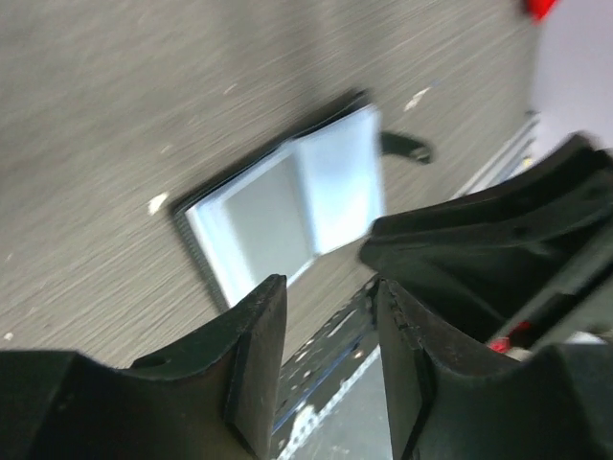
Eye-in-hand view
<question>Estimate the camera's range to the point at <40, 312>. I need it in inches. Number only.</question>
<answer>7</answer>
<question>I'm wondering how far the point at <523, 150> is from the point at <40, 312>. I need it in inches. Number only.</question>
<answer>25</answer>
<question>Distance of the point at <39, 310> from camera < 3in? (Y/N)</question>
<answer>N.</answer>
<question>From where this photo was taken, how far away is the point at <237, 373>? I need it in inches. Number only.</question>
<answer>3</answer>
